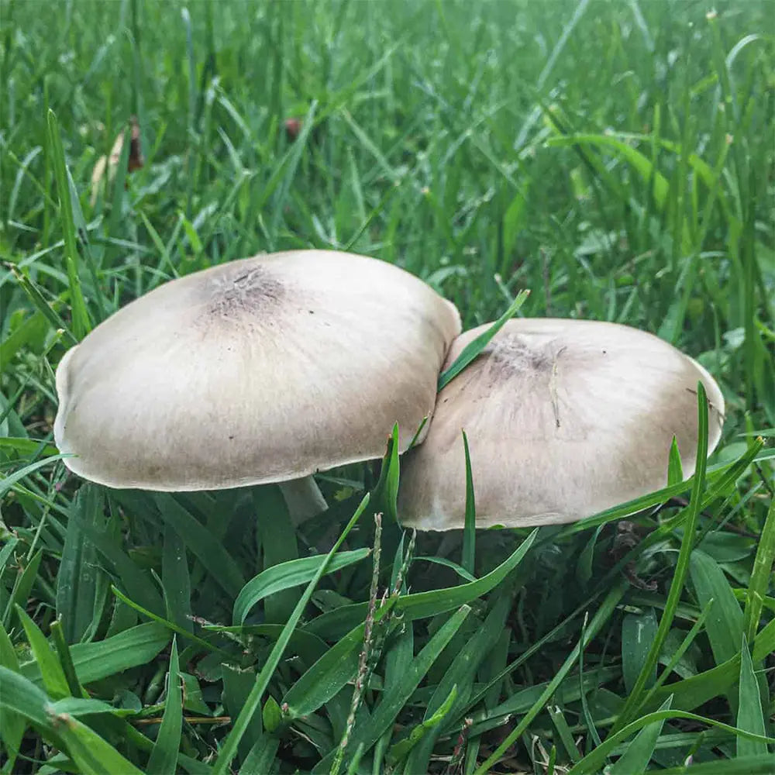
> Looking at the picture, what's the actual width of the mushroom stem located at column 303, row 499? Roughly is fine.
10 millimetres
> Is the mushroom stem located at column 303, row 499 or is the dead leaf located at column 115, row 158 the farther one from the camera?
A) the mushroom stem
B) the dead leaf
B
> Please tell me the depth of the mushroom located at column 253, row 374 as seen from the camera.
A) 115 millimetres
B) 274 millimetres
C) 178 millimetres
B
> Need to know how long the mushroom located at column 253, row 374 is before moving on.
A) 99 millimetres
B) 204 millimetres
A
